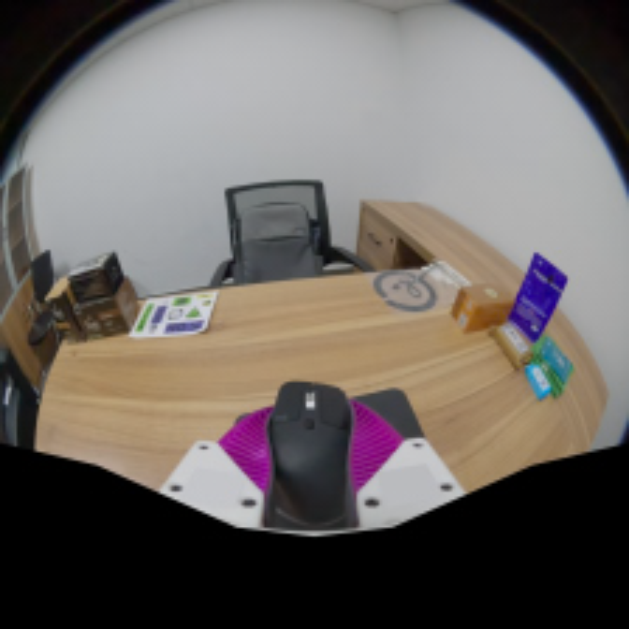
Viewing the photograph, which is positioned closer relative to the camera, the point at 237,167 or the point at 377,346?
the point at 377,346

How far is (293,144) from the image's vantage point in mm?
1235

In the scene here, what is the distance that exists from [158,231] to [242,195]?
0.914 meters

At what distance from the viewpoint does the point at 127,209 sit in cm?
119.3

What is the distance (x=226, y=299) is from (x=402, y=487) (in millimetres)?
522

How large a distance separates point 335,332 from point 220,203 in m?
1.355

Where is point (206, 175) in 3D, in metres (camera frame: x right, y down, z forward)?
(-0.675, -0.859, 1.244)

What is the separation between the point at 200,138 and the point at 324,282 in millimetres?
1311

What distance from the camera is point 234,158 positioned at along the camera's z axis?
4.006 ft

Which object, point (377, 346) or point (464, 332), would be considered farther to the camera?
point (464, 332)

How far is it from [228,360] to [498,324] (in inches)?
23.45

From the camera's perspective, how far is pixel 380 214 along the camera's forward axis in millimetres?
1074

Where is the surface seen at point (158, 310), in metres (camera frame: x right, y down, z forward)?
(-0.363, -0.008, 0.488)

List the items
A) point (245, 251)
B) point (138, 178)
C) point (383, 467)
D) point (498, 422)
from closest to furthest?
point (383, 467), point (498, 422), point (245, 251), point (138, 178)

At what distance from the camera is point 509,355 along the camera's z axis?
385 mm

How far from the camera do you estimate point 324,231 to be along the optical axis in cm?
100.3

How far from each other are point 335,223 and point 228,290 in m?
1.253

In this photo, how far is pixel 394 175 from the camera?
1456mm

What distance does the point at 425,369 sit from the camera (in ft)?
1.270

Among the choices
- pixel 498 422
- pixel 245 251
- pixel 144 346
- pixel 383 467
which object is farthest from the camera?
pixel 245 251

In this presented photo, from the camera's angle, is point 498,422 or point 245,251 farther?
point 245,251

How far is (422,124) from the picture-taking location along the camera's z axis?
110.8 centimetres

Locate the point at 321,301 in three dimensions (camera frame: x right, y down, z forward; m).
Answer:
(0.014, -0.025, 0.526)
